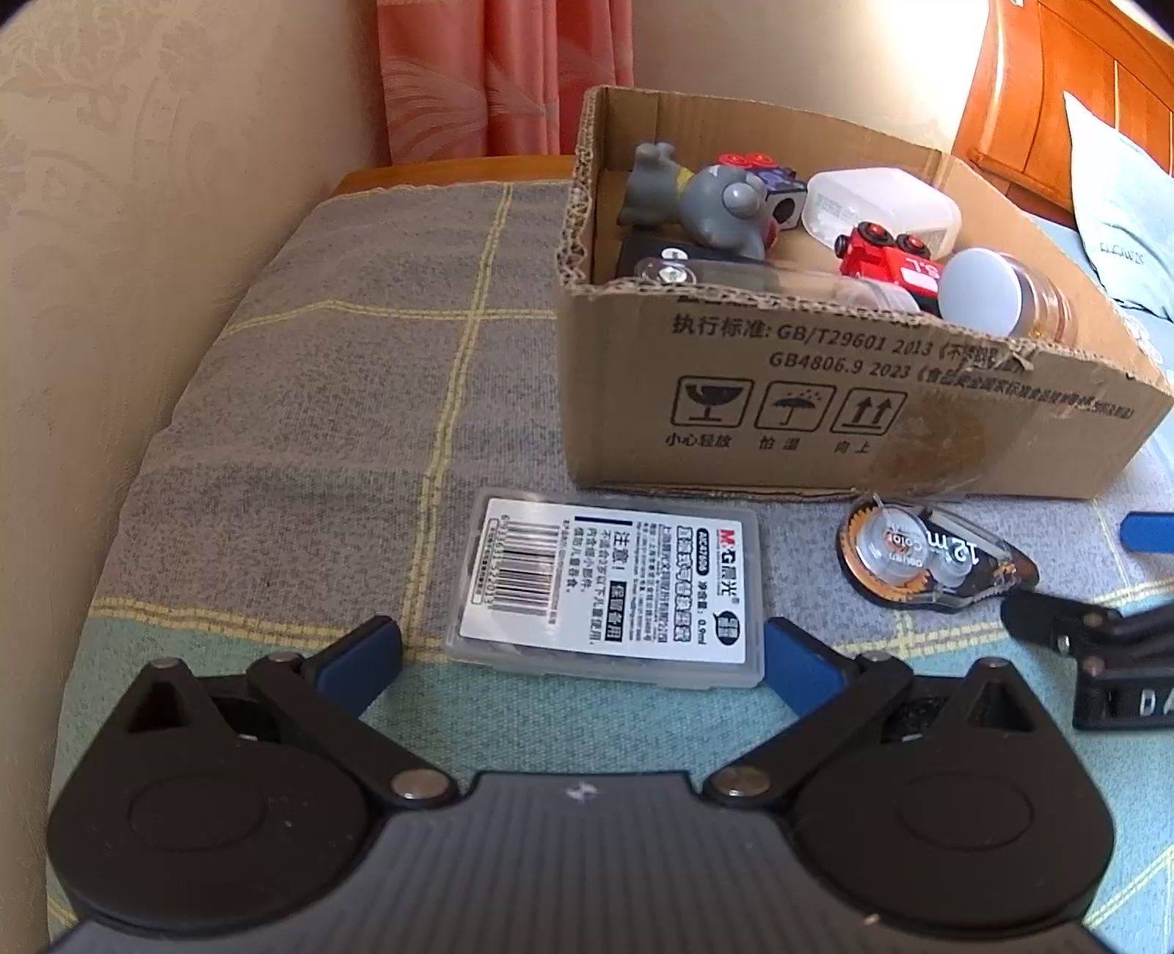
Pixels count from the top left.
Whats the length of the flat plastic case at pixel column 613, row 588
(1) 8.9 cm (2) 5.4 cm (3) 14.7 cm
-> 1
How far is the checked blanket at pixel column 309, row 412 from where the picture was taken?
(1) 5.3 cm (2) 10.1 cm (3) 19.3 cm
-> 3
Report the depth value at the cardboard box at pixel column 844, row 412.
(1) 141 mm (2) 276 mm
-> 1
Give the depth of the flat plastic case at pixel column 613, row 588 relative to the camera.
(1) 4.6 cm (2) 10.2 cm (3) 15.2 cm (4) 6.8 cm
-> 3
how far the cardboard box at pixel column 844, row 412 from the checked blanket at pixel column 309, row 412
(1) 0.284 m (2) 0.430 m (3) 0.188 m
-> 3
